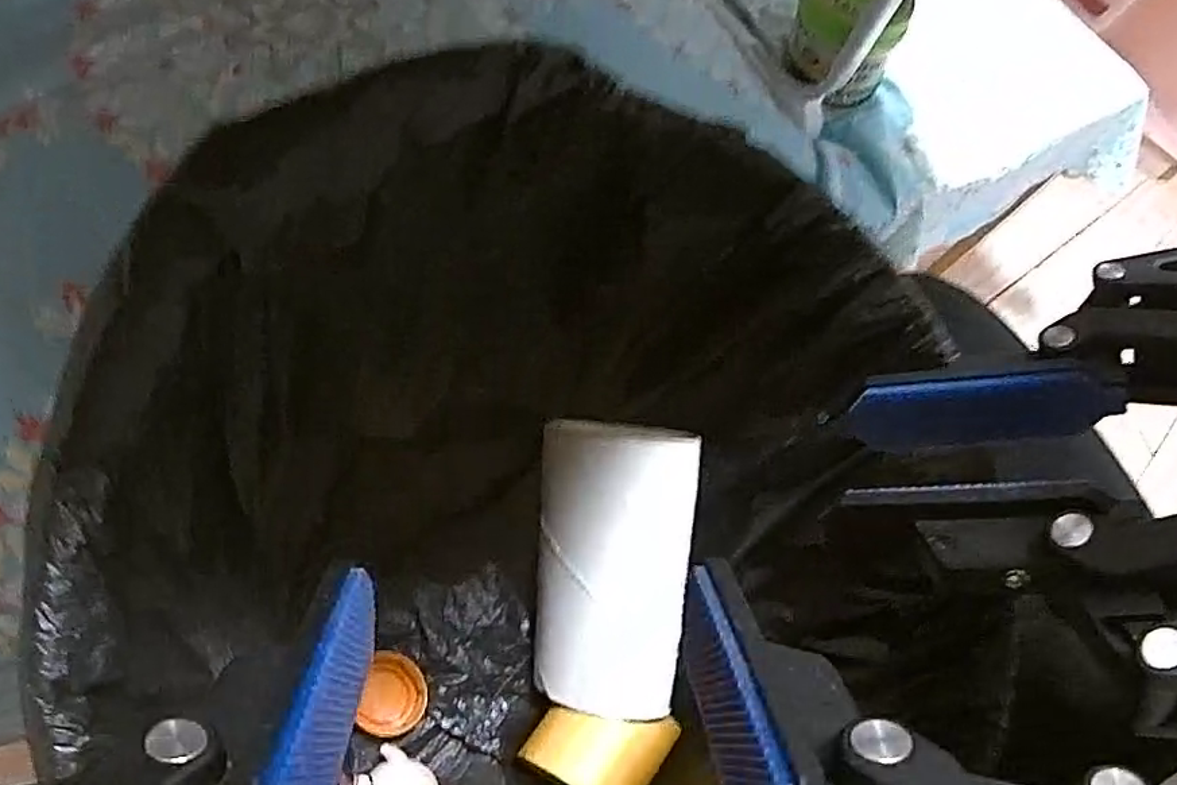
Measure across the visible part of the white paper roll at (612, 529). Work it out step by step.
Physical span ≈ 10.1 cm
Endpoints: (593, 715), (624, 426)
Apparent span = √((624 - 593)² + (715 - 426)²) = 291 px
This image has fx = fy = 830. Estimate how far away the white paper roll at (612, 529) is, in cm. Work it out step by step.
Depth = focal length · physical span / apparent span = 830 · 10.1 / 291 = 28.8 cm
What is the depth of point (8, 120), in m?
0.30
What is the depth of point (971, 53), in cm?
57.8
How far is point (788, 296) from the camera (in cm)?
22.9
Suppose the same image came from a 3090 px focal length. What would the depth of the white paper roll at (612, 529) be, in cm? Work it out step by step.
Depth = focal length · physical span / apparent span = 3090 · 10.1 / 291 = 107.2 cm
